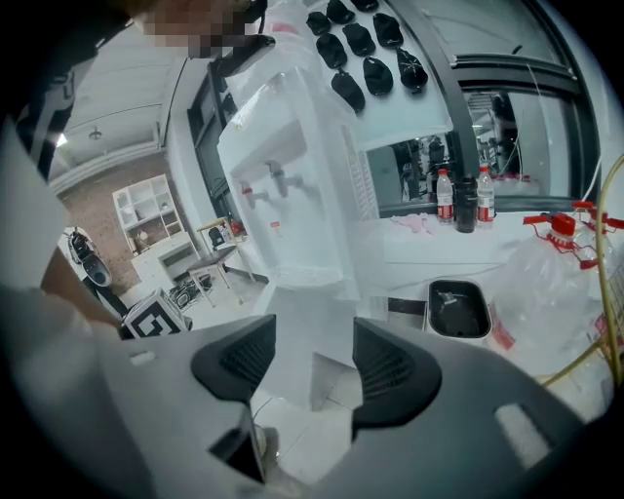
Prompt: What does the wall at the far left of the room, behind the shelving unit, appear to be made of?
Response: Brick

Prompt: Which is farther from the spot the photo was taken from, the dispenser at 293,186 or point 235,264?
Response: point 235,264

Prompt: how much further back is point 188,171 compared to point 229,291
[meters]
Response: 0.21 metres

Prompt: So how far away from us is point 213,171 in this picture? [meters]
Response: 1.55 metres

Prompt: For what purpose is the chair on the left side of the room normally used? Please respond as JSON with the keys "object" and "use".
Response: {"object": "chair", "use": "sitting"}

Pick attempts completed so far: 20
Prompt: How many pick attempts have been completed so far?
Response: 20 pick attempts

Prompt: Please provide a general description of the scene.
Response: The photo is a wide-angle view of an indoor room, with a pair of dark gripper jaws in the foreground and a white water dispenser at the centre. To the right, bottles and a black tray rest near large plastic containers with red caps, below a display of black caps. To the left, there are a chair, a white shelving unit and a brick wall.

